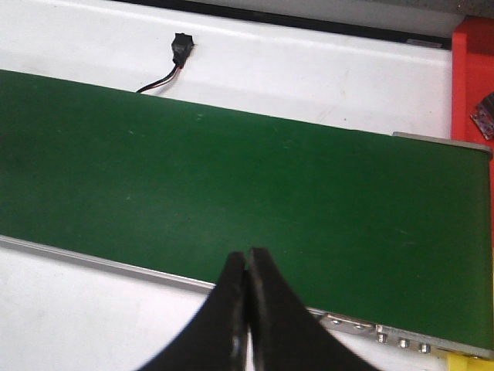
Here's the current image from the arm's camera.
Straight-line range from the fingertips to the red tray located at (474, 35): 42 centimetres.
To point right at the small black connector located at (182, 44), I need to shift 8 centimetres to the left and 6 centimetres up.
The axial distance from the jaws to the small black connector located at (182, 44) is 37 centimetres.
